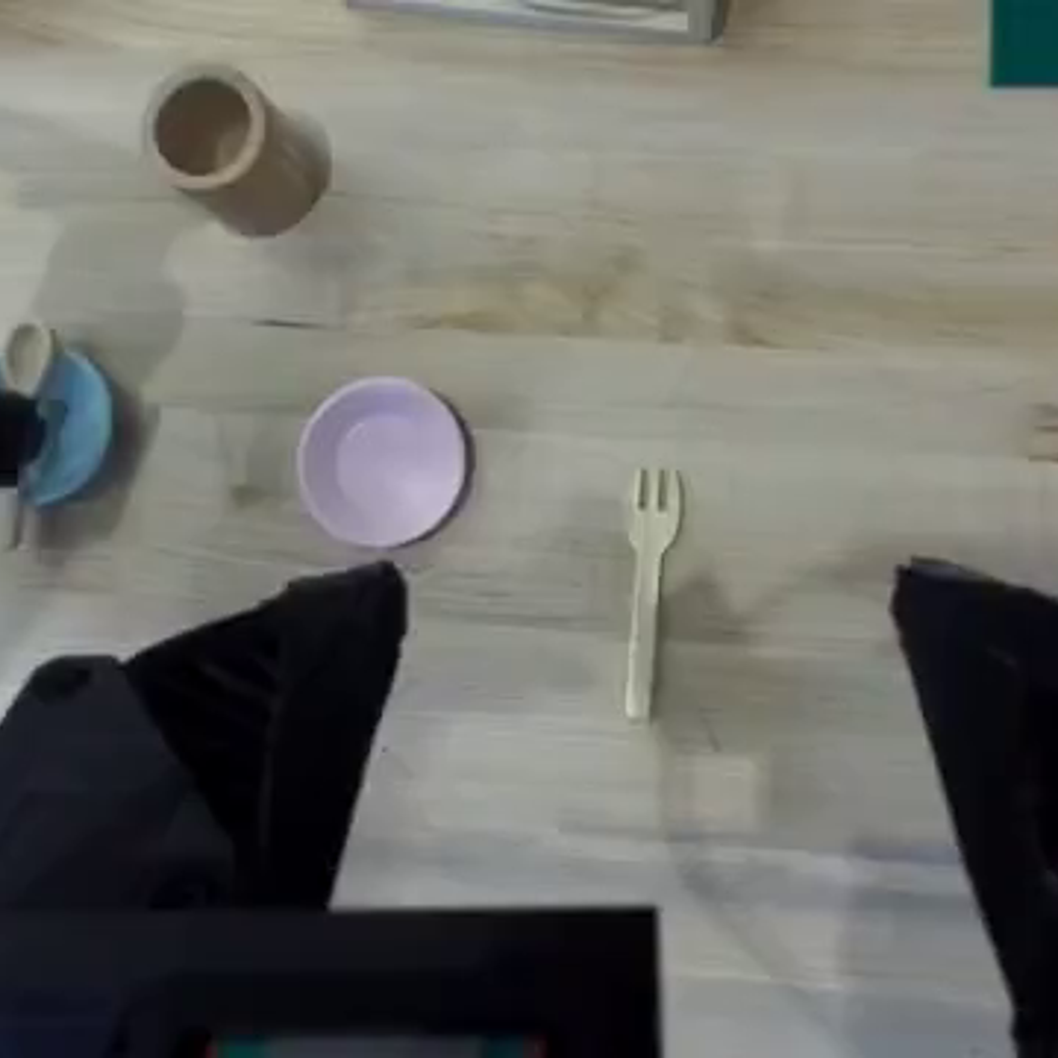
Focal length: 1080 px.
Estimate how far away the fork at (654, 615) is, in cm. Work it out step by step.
True size ≈ 10.3 cm
Opposite edges: (653, 695), (657, 469)
Size in the image = √((657 − 653)² + (695 − 469)²) = 226 px
Depth = focal length × true size / size in the image = 1080 × 10.3 / 226 = 49.2 cm
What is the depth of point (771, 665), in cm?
48.1
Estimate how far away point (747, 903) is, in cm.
47.2
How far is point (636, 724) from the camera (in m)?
0.484
